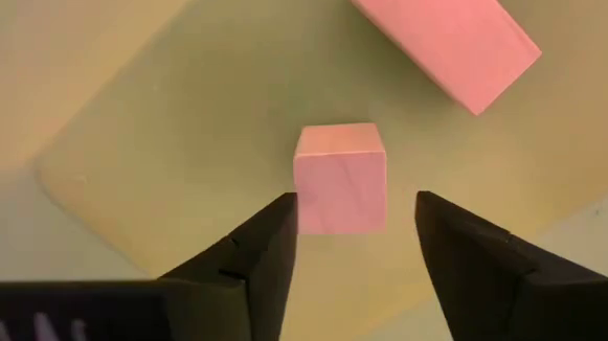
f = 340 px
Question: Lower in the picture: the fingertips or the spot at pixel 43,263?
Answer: In the picture, the spot at pixel 43,263 appears lower than the fingertips.

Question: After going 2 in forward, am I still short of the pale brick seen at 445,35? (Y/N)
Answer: N.

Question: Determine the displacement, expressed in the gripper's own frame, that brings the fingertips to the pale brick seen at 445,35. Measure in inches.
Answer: You'd move 1.0 in to the right, 2.1 in up and 0.8 in forward.

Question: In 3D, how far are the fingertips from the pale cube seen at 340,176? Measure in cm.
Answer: Around 1.5 cm, I'd say.

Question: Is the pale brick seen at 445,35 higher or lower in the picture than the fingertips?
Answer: In the picture, the pale brick seen at 445,35 appears higher than the fingertips.

